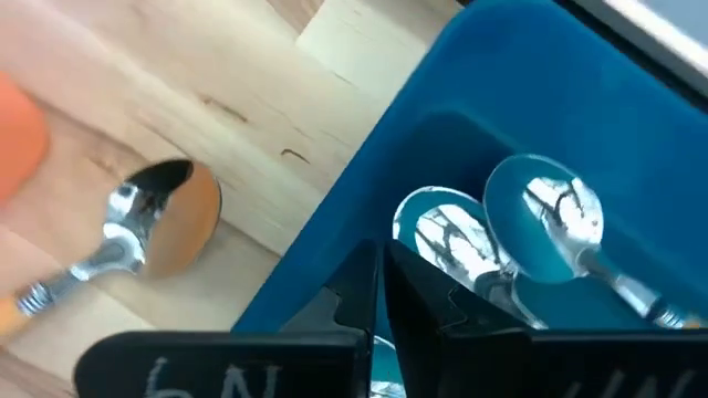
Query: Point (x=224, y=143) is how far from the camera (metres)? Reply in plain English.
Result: The estimated depth of point (x=224, y=143) from the camera is 0.149 m.
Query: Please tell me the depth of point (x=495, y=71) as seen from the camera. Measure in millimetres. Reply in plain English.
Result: The camera sees point (x=495, y=71) at a depth of 133 mm.
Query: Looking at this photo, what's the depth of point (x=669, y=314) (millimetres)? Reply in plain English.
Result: The camera sees point (x=669, y=314) at a depth of 140 mm.
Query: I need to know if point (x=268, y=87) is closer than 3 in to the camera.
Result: no
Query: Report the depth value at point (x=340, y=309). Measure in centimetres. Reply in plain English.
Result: Seen from the camera, point (x=340, y=309) lies at a depth of 6.4 cm.
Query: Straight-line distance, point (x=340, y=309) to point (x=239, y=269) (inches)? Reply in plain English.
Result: The Euclidean distance from point (x=340, y=309) to point (x=239, y=269) measures 3.9 in.
